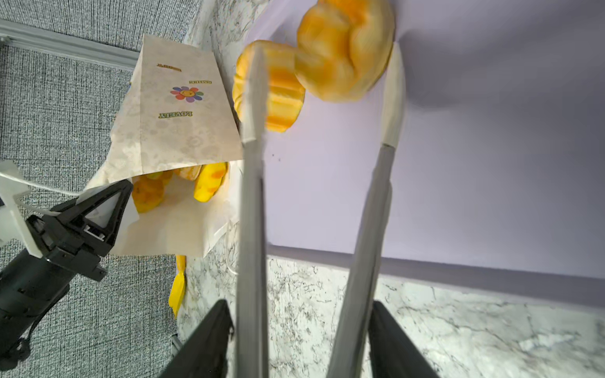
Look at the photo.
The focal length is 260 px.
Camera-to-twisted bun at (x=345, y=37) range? Approx. 16.1 cm.
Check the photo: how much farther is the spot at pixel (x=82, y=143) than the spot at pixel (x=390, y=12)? Approx. 50.1 cm.
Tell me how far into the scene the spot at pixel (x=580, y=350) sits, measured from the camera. Approx. 12.1 cm.
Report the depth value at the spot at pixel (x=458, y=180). Approx. 15.3 cm.
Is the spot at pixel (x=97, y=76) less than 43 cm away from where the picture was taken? No.
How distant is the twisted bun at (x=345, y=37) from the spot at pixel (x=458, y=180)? Approx. 10.6 cm.
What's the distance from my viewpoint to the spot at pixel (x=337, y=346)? Approx. 8.1 cm.
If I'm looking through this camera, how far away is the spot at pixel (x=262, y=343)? Approx. 7.5 cm.
